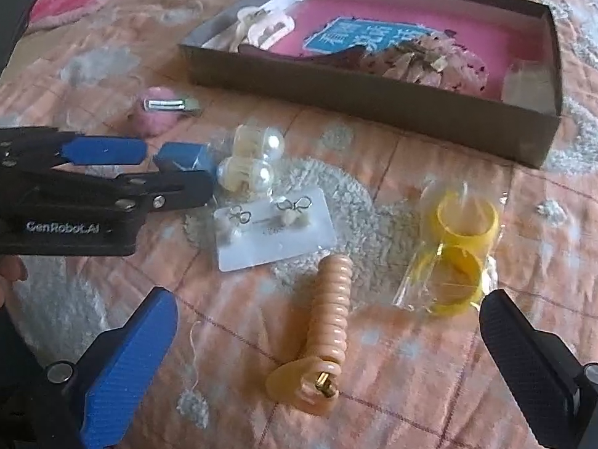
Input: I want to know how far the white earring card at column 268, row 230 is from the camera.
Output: 20.5 cm
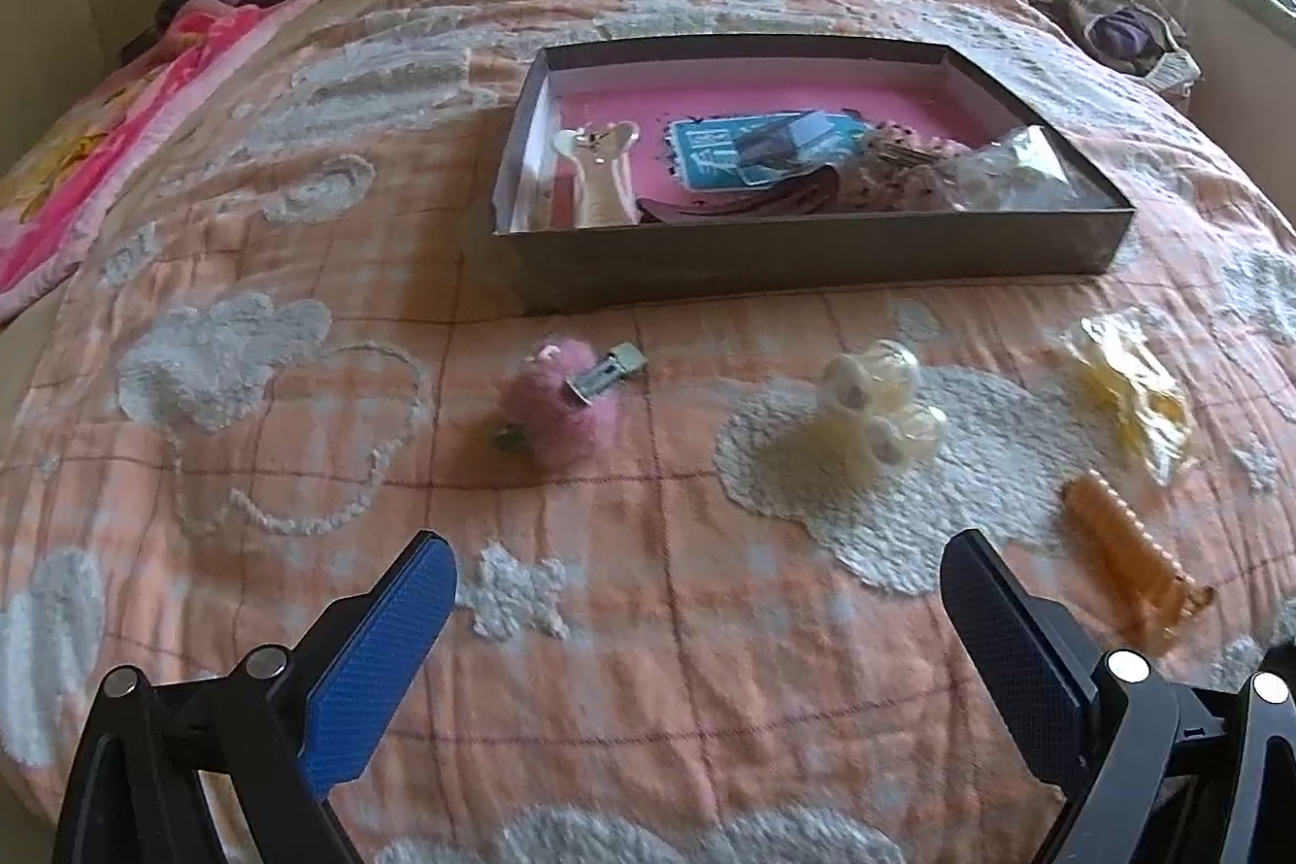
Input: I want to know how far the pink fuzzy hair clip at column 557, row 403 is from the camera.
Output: 17.1 cm
